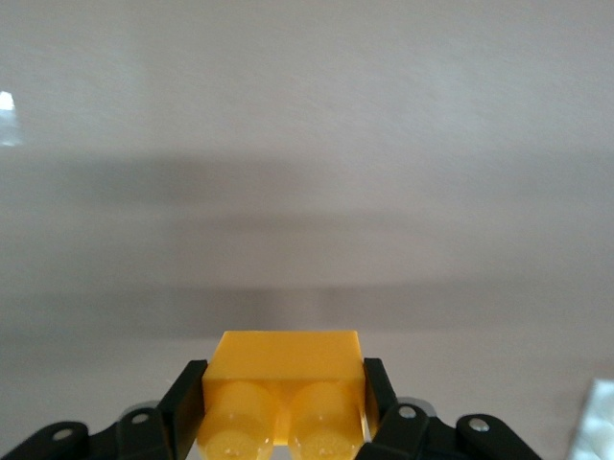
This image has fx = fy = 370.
Let me know whether the yellow block at pixel (284,396) is farther from the camera than 30 cm. Write 1 for yes and 0 for no.
=> 0
Estimate the camera's range to the point at (451,145). A rough figure will do. Use a full sentence.
=> In this image, the depth of the point at (451,145) is roughly 24 cm.
Along the viewing direction, how far away is the point at (318,122)? A rough figure will do. Use a full sentence.
=> The depth of the point at (318,122) is 23 cm.
Of the point at (129,110) and the point at (410,347), is the latter farther from the camera? Write 1 for yes and 0 for no.
=> 1
Taking depth into account, what's the distance between the yellow block at pixel (284,396) and the point at (541,235)? A rough figure will do. Use a full sentence.
=> The distance separating the yellow block at pixel (284,396) and the point at (541,235) is roughly 22 cm.
Which sits in front relative to the camera, the point at (268,410) or the point at (421,373)? Use a full sentence.
=> The nearer to the camera, of the point at (268,410) and the point at (421,373), is the point at (268,410).
Quick one: depth of the point at (541,235)? A rough figure will do. Use a full sentence.
=> Along the camera's viewing axis, the point at (541,235) is 26 cm out.
